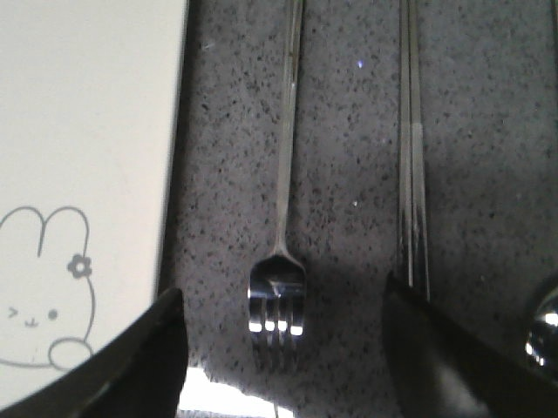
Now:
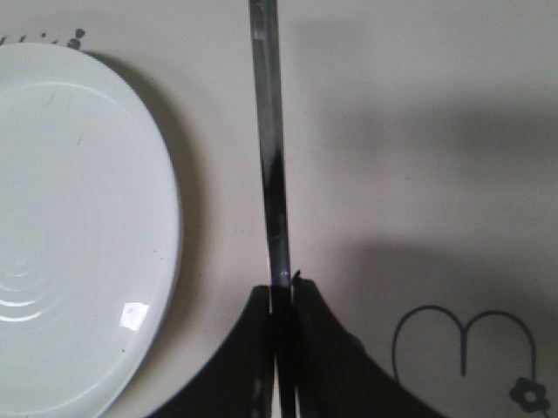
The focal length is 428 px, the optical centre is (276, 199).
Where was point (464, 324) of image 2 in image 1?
[45, 217]
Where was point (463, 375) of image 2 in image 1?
[38, 255]
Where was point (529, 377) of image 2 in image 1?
[83, 252]
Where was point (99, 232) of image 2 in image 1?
out of view
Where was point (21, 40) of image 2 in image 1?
out of view
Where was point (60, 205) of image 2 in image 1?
out of view
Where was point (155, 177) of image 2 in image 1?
out of view
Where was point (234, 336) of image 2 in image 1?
on the gripper
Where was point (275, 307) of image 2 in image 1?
on the gripper
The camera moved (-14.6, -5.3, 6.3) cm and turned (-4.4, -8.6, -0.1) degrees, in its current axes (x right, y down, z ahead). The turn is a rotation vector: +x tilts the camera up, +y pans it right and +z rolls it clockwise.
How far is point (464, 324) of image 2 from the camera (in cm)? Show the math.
Same point in image 1: (45, 217)
Lens distortion: small
Without the rotation = (45, 217) rotated by (4.4, 8.6, 0.1) degrees = (122, 184)
Parallax in x = 122 − 464 = -342 px
Pixels from centre = 122 − 276 = -154 px
Depth = (focal length × move right − pixels from centre × move ahead) / parallax = (428 × (-14.6) − (-154) × 6.3) / (-342) = (-6248.8 − (-970.2)) / (-342) = -5278.6 / (-342) = 15.4 cm
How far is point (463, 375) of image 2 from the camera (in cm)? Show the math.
Same point in image 1: (38, 255)
Lens distortion: small
Without the rotation = (38, 255) rotated by (4.4, 8.6, 0.1) degrees = (117, 219)
Parallax in x = 117 − 463 = -346 px
Pixels from centre = 117 − 276 = -159 px
Depth = (focal length × move right − pixels from centre × move ahead) / parallax = (428 × (-14.6) − (-159) × 6.3) / (-346) = (-6248.8 − (-1001.7)) / (-346) = -5247.1 / (-346) = 15.2 cm
